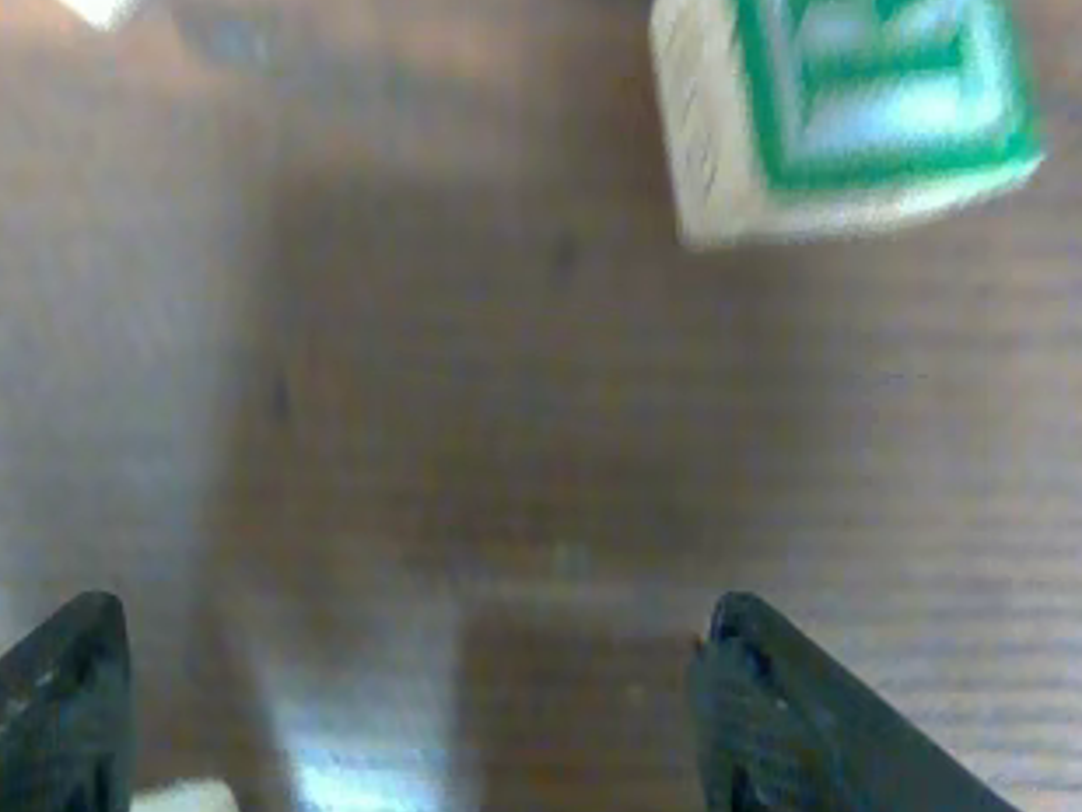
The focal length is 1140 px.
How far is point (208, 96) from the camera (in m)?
0.14
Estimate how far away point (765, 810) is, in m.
0.08
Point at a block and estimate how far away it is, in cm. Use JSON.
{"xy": [835, 33], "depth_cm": 10.9}
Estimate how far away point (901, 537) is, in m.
0.13
